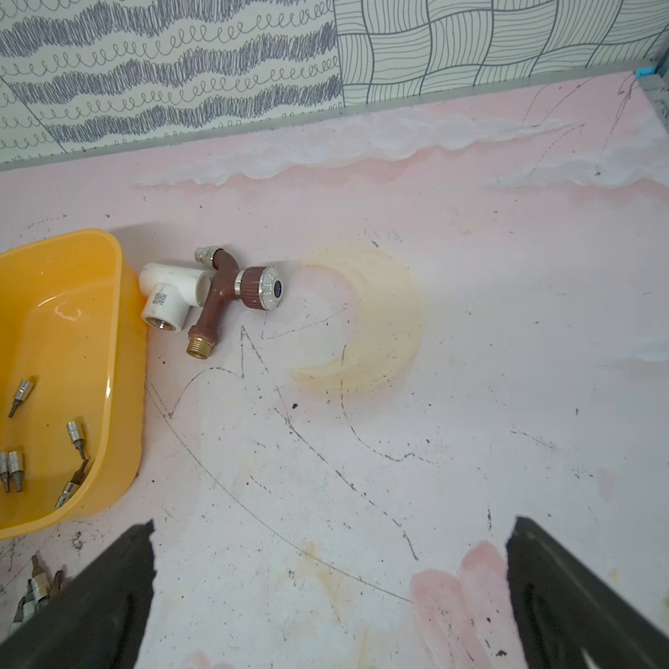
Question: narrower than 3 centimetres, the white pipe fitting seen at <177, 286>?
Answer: no

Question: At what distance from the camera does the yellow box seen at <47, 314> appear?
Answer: It's roughly 40.2 centimetres from the lens.

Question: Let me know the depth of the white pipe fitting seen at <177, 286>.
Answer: The camera is 35.6 centimetres from the white pipe fitting seen at <177, 286>.

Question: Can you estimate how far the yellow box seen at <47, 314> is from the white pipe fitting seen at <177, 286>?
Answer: 16.7 centimetres

